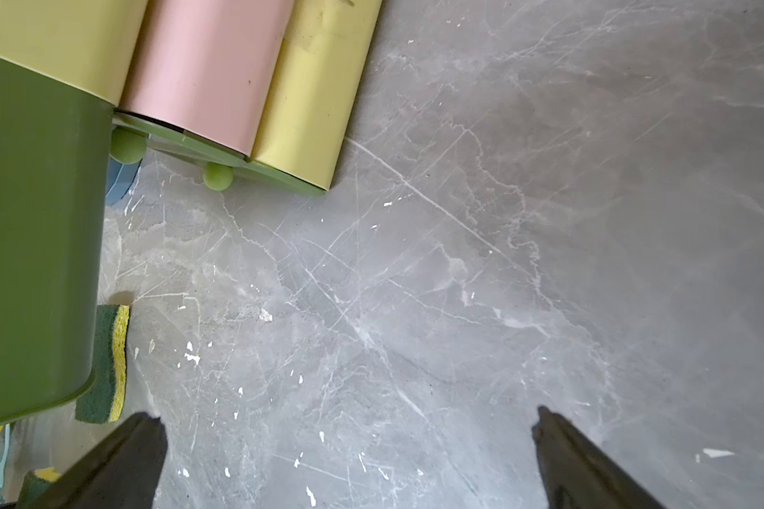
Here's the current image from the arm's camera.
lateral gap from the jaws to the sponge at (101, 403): 247 millimetres left.
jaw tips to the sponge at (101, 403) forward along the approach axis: 215 millimetres.
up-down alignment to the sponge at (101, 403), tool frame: 260 millimetres down.
